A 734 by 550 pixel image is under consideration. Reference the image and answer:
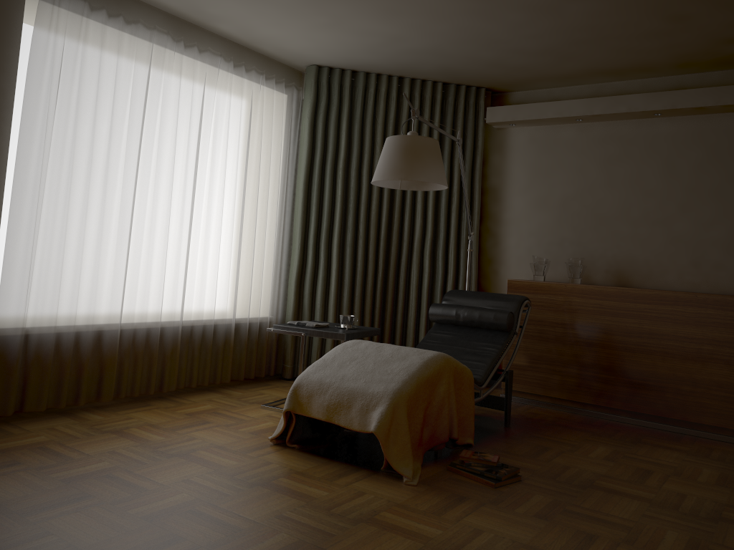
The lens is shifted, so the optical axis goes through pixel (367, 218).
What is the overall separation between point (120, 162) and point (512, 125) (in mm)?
3091

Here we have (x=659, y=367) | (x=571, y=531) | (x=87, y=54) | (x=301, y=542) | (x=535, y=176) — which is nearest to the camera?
(x=301, y=542)

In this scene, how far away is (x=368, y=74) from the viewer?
5115 mm

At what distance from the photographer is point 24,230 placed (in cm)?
329

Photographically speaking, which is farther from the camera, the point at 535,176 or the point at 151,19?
the point at 535,176

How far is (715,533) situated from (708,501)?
399 mm

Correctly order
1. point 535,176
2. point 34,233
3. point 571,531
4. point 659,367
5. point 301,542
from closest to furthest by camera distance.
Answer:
1. point 301,542
2. point 571,531
3. point 34,233
4. point 659,367
5. point 535,176

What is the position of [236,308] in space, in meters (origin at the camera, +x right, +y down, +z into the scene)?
(-0.94, 0.65, 4.57)

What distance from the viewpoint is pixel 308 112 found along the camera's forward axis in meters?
4.97

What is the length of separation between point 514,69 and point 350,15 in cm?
147

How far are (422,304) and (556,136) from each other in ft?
5.71

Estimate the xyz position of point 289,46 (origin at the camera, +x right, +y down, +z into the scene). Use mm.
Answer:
(-565, -1249, 4597)

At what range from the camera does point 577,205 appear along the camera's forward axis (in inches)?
196

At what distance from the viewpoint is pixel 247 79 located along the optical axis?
4627 mm

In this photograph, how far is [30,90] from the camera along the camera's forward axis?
10.9 feet

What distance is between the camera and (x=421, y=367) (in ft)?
10.1

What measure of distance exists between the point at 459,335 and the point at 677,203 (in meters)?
1.91

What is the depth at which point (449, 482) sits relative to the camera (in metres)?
2.80

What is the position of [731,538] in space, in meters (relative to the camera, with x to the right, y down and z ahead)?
(1.37, 1.21, 2.39)

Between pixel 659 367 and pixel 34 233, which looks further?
pixel 659 367

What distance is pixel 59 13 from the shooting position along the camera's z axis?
3.44 m

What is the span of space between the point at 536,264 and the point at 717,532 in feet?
8.09

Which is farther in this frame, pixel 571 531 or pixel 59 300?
pixel 59 300
